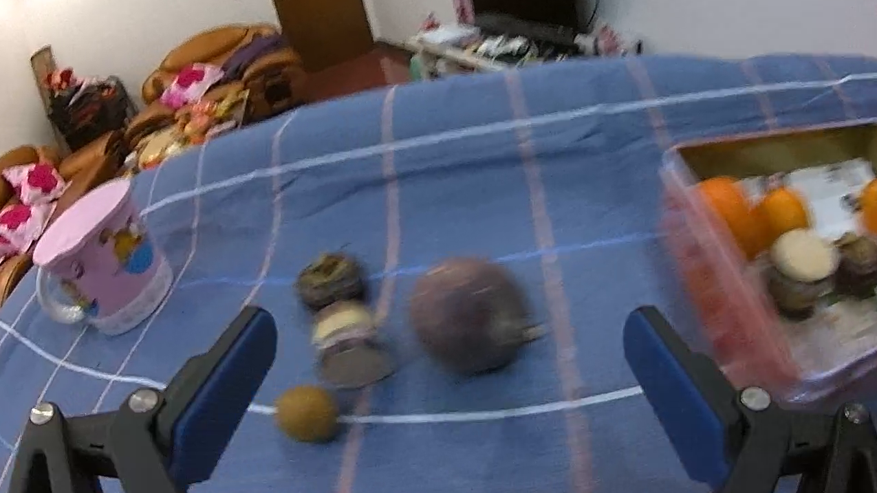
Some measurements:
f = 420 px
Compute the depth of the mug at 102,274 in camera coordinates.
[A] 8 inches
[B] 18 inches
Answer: [A] 8 inches
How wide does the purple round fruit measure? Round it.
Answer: 2 inches
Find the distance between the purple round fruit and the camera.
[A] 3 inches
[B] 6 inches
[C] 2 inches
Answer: [B] 6 inches
